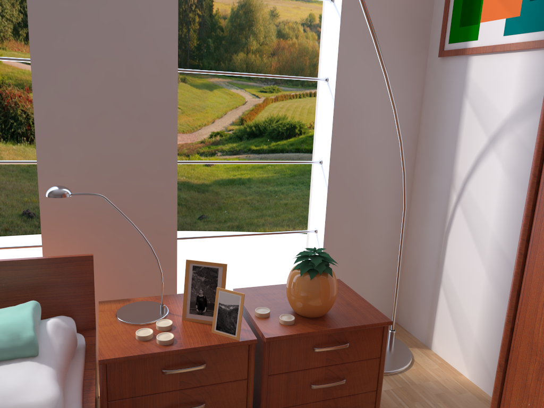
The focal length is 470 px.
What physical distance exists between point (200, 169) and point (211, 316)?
259 cm

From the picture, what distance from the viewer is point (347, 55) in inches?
80.4

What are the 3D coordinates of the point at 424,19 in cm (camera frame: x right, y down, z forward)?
(69, -83, 213)

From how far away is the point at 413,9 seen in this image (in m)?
2.10

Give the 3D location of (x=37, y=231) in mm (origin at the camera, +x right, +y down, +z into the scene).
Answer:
(-1859, 217, 3742)

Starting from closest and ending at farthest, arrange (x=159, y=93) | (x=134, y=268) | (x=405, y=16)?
(x=159, y=93) → (x=134, y=268) → (x=405, y=16)

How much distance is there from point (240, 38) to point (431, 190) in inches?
87.8

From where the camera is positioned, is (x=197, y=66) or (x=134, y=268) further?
(x=197, y=66)

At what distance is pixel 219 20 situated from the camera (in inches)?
145

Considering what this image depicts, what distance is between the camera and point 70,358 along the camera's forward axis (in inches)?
56.4

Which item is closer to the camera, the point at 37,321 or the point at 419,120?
the point at 37,321

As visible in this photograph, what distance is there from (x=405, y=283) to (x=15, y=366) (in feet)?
5.84

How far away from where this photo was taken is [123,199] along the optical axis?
186cm

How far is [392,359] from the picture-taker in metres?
2.09

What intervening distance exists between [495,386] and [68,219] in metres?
1.55

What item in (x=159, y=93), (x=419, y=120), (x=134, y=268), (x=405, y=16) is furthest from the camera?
(x=419, y=120)

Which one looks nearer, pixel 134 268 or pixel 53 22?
pixel 53 22

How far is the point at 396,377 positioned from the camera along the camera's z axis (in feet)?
6.50

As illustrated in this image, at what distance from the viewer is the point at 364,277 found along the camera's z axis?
7.67ft

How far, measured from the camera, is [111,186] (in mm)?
1835

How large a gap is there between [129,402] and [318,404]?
0.60 meters

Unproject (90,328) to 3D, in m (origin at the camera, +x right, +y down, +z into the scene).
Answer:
(-0.65, 0.44, 1.68)

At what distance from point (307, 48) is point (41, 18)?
2.48 m
